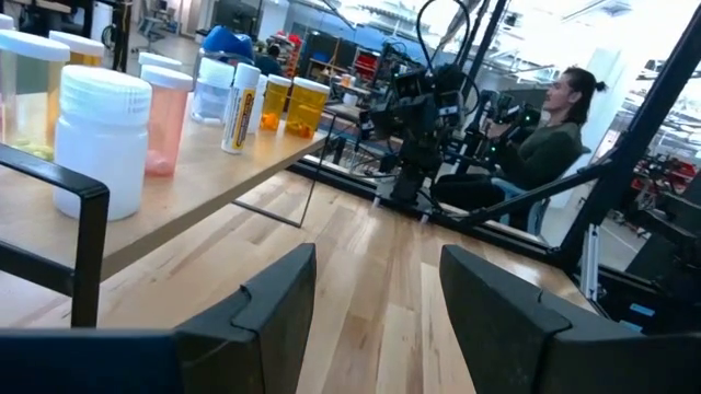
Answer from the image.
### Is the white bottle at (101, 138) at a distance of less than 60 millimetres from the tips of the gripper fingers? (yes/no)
No.

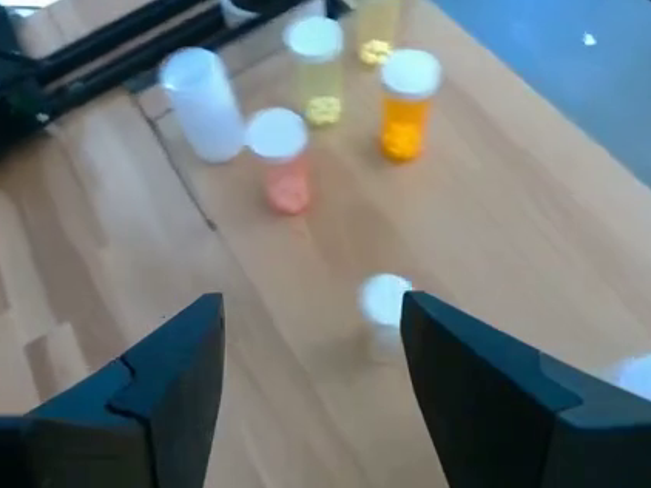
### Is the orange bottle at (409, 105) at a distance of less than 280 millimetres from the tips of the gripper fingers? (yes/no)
Yes.

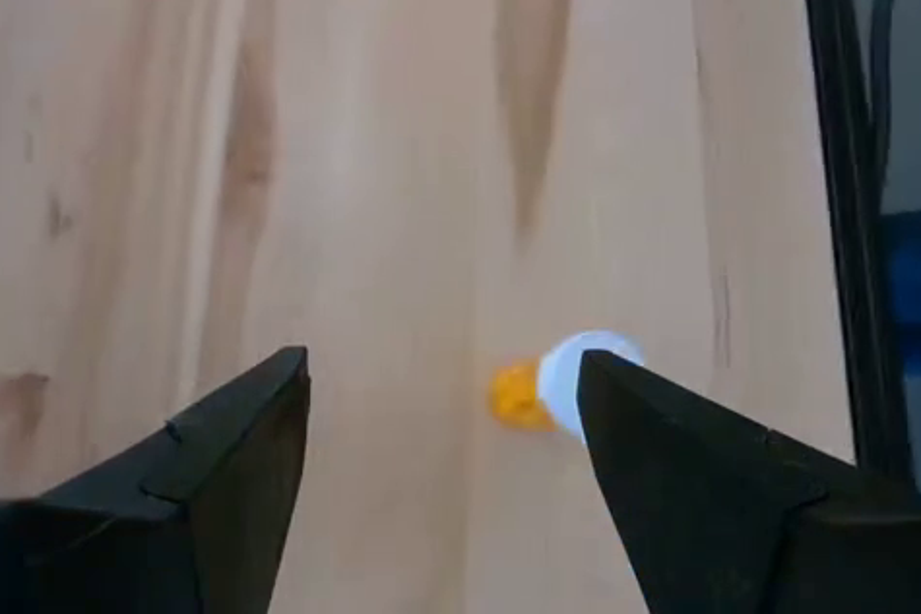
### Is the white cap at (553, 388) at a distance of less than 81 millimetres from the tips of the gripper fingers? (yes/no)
Yes.

